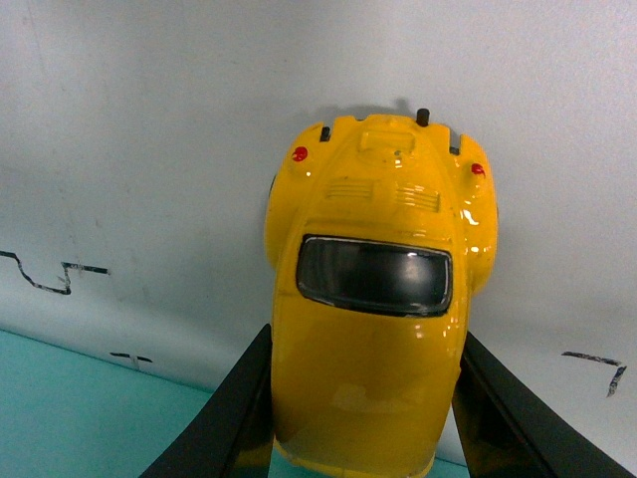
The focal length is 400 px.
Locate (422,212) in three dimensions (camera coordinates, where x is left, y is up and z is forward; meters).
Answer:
(-0.018, 0.006, 0.068)

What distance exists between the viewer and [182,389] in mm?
146

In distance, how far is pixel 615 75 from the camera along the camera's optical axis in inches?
2.77

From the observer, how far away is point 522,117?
0.253ft

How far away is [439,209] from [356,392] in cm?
3.6

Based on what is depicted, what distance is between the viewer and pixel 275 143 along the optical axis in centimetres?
9.2

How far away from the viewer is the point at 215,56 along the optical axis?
8.5 centimetres

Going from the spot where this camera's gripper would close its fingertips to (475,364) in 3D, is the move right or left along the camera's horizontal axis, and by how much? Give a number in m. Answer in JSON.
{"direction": "right", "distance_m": 0.024}

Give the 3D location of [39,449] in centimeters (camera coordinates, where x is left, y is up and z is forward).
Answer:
(8.7, -6.4, 12.3)

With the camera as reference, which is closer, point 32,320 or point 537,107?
point 537,107

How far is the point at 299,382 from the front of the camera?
0.241 ft

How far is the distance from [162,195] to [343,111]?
0.055 metres

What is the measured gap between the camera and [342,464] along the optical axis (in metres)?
0.079

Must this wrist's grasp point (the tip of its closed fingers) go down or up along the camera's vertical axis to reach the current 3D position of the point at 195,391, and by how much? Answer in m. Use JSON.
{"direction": "down", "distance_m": 0.033}

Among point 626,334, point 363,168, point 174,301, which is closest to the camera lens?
point 363,168

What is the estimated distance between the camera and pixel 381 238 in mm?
67

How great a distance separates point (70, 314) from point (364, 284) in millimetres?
126

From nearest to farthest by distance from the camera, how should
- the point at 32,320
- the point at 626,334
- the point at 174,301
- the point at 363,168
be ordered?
the point at 363,168 < the point at 626,334 < the point at 174,301 < the point at 32,320

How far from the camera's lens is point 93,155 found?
106 mm

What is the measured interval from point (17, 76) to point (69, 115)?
0.048 feet

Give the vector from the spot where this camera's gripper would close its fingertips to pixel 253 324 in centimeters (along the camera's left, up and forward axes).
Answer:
(2.9, -0.3, 2.2)

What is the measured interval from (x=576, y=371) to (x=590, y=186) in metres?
0.053

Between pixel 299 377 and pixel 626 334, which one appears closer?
pixel 299 377

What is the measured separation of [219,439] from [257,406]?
0.010 metres

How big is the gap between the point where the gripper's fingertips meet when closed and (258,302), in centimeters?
3.2

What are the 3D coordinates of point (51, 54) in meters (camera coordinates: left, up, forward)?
(0.063, 0.045, 0.094)
